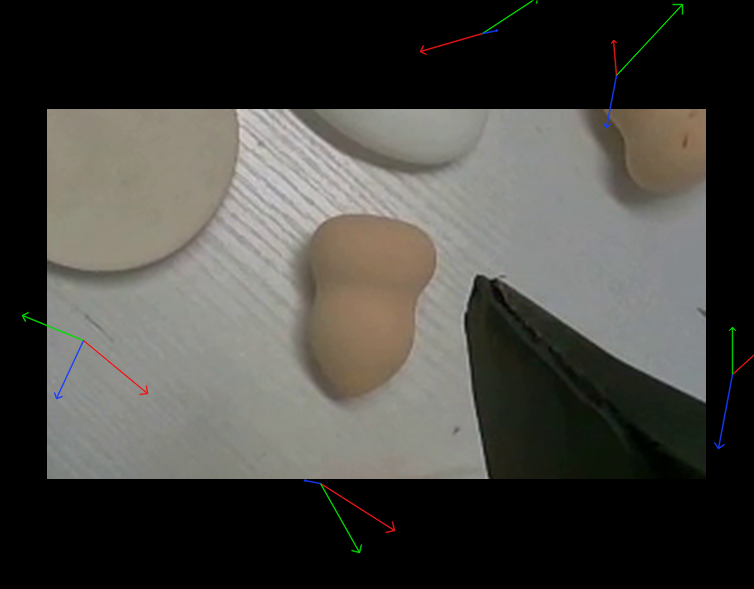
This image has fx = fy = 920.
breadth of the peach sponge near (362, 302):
3.3 centimetres
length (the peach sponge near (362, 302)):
5.4 centimetres
